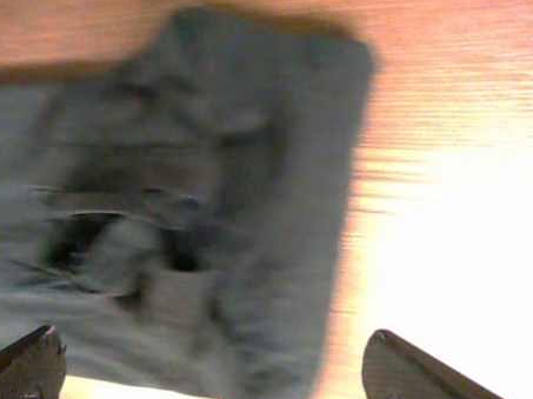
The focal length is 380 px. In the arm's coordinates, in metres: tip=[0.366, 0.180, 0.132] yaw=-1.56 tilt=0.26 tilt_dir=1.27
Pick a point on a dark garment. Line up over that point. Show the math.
Dark garment: at (186, 148)
Spot straight below the gripper: (273, 186)
Gap right in the image: about -0.053 m
Gap up in the image: about 0.019 m
Image right, in the arm's axes = (cos(yaw), sin(yaw)) = (cos(-1.56), sin(-1.56)) = (0.011, -1.000)
Image up, in the arm's axes = (-sin(yaw), cos(yaw)) = (1.000, 0.011)
Move = gap right * image right + gap up * image up = -0.053 * (0.011, -1.000) + 0.019 * (1.000, 0.011) = (0.018, 0.053) m
Goal = tip + move = (0.366, 0.180) + (0.018, 0.053) = (0.384, 0.233) m
Distance to move = sqrt(0.018^2 + 0.053^2) = 0.056 m
Lined up already (within 0.02 m)? 0.056 >= 0.02, so no
